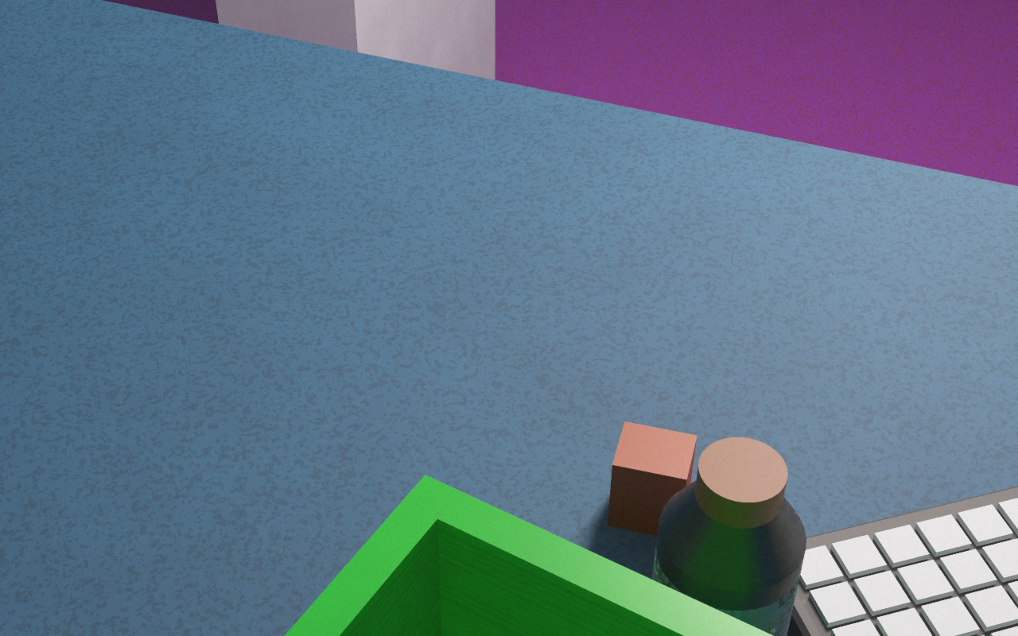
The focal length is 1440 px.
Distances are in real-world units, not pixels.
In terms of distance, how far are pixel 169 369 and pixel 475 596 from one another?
32.0 cm

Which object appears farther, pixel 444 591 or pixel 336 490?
pixel 336 490

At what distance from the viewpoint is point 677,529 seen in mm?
497

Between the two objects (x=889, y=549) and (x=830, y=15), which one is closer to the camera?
(x=889, y=549)

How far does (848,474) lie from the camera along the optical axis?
62.8 cm

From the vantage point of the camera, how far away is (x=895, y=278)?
0.730 meters

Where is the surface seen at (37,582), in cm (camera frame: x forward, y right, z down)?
(58.0, -19.0, 10.7)

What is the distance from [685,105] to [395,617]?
5.826 ft

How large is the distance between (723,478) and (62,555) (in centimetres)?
28.1

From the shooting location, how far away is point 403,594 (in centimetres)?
38.2

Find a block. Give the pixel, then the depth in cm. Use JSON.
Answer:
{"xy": [647, 475], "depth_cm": 57.9}

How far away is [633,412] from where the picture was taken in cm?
65.6

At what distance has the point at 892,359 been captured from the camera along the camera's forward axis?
68.4 centimetres

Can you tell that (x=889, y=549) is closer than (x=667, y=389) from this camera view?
Yes

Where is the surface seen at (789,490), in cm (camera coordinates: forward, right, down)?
(62.1, 12.1, 7.4)

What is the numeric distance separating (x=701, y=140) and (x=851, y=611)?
346 mm

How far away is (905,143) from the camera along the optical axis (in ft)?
6.637

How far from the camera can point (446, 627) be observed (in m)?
0.414
